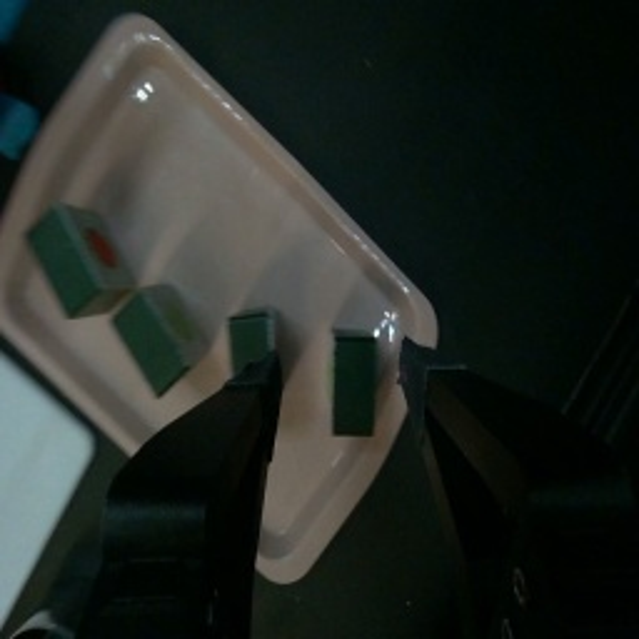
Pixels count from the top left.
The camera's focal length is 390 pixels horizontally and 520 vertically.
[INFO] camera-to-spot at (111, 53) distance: 0.20 meters
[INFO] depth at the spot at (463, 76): 0.21 meters
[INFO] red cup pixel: Not in frame
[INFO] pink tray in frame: Yes
